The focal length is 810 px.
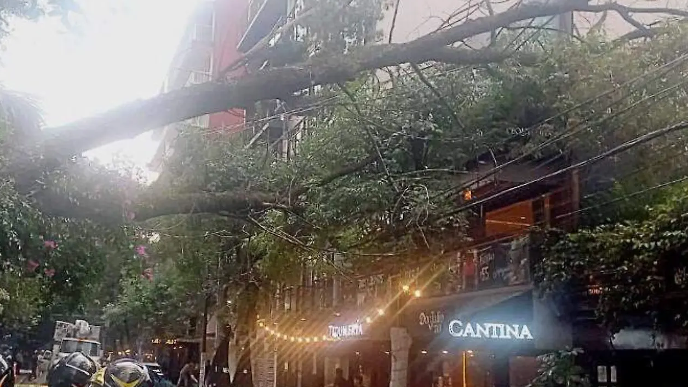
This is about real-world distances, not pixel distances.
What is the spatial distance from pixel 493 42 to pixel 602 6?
47.8 inches

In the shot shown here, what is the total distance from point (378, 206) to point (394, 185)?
1.07 m

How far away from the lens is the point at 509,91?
1263 cm

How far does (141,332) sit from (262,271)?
3104 cm

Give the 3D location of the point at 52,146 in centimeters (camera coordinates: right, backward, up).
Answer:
(-277, -751, 45)

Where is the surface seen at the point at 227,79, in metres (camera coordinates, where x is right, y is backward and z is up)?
(-1.11, -7.63, 1.08)

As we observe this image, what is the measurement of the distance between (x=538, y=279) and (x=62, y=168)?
7.10 meters

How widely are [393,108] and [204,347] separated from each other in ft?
67.4

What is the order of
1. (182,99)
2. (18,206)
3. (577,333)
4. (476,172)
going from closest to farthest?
(182,99), (18,206), (577,333), (476,172)

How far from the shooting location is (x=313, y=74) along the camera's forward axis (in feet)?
25.6

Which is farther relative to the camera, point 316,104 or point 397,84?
point 397,84

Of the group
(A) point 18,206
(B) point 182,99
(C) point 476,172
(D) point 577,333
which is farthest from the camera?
(C) point 476,172

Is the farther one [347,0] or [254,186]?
[347,0]

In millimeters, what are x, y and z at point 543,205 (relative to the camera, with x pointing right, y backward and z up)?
(3332, -13828, -209)

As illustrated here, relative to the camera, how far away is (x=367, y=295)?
68.0ft

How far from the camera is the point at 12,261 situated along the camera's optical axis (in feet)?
33.5

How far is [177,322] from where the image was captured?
39381 mm

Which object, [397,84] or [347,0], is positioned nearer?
[397,84]

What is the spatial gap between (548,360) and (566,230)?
2178 mm

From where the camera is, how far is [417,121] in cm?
1235

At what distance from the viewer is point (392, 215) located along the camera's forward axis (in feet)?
41.0

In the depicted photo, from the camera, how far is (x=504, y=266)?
541 inches

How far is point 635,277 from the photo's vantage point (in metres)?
10.4
